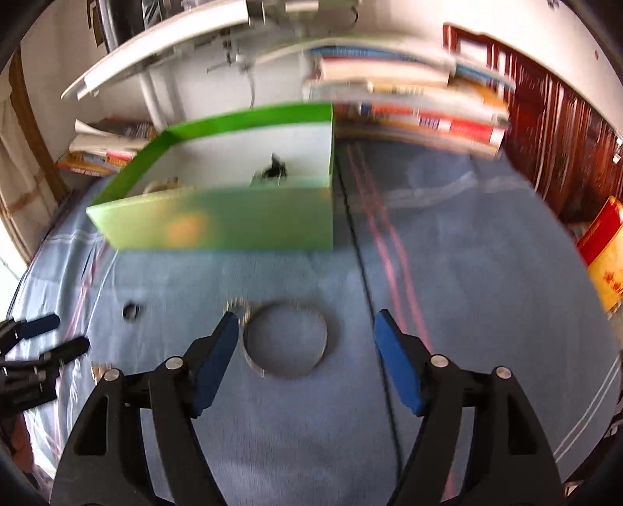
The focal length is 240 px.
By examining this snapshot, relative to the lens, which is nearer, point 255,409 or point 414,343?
point 414,343

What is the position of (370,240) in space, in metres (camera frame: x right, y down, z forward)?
(0.055, -0.011, 0.207)

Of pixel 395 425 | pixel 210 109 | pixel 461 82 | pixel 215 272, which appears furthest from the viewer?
pixel 210 109

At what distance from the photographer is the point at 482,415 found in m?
0.050

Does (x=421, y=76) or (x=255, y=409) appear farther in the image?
(x=421, y=76)

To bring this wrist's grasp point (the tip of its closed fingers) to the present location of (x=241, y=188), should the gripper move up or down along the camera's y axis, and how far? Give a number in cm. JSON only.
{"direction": "up", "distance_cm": 8.1}

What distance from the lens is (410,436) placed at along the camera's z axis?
0.343 feet

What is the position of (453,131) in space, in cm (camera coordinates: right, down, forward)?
(22.3, -18.5, 28.3)

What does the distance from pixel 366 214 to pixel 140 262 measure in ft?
0.828

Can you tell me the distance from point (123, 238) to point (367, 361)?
10.87 inches

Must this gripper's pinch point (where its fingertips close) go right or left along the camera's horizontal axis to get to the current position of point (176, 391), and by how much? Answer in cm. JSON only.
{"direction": "left", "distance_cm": 4.2}

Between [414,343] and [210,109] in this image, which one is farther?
[210,109]

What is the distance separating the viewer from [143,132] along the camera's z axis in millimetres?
406

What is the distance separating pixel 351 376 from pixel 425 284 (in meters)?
0.091

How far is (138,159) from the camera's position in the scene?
0.261 meters

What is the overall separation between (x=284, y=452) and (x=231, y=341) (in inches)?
3.30

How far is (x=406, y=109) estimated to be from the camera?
25.7cm

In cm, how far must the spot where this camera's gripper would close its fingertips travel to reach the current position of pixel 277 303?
5.6

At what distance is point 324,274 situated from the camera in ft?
0.630

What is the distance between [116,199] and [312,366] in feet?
0.993

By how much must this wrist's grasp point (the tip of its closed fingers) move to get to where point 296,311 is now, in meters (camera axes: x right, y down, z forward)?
(-0.009, 0.007, 0.045)

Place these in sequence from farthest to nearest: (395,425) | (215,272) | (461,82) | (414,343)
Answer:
(461,82)
(215,272)
(395,425)
(414,343)

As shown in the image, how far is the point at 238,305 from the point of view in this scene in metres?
0.181

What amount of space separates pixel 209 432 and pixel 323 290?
0.449 ft

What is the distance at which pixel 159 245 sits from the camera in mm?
218

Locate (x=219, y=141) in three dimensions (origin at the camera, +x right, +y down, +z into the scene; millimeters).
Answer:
(-138, -174, 328)

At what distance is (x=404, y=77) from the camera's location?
0.224 metres
